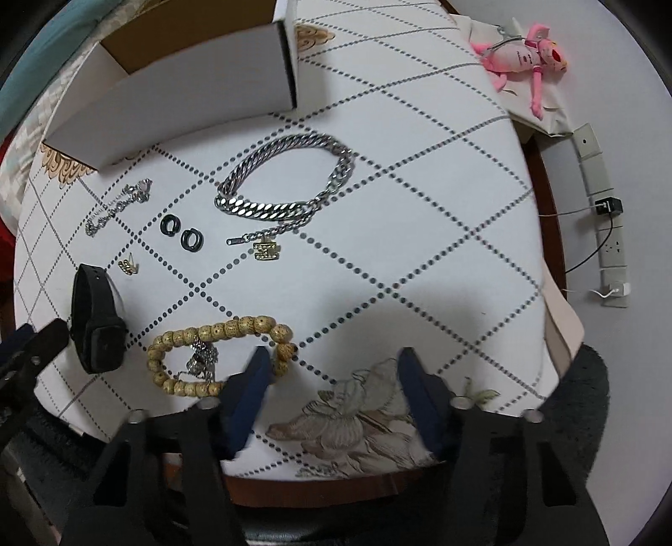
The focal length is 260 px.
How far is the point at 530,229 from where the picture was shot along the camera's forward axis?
0.448 feet

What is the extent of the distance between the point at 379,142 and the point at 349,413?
161 millimetres

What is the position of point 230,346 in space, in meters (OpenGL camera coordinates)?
(-0.059, -0.034, -0.136)

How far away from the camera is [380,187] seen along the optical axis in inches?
5.42

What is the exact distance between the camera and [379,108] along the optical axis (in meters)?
0.138

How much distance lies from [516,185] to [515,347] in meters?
0.110

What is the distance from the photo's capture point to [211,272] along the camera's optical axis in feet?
0.445

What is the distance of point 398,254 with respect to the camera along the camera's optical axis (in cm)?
13.7

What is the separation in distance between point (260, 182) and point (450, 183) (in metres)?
0.113

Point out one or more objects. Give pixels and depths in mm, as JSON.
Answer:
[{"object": "small silver charm", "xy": [201, 357], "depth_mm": 134}]

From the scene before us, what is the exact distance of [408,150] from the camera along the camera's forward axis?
0.453ft

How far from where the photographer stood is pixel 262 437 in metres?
0.135

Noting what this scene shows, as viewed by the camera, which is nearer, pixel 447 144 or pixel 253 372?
pixel 253 372

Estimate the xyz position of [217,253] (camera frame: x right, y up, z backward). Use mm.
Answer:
(-66, 18, -136)

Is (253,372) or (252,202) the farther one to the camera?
(252,202)

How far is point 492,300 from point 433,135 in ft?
0.362

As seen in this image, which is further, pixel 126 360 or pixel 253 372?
pixel 126 360

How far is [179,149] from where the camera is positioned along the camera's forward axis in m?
0.136
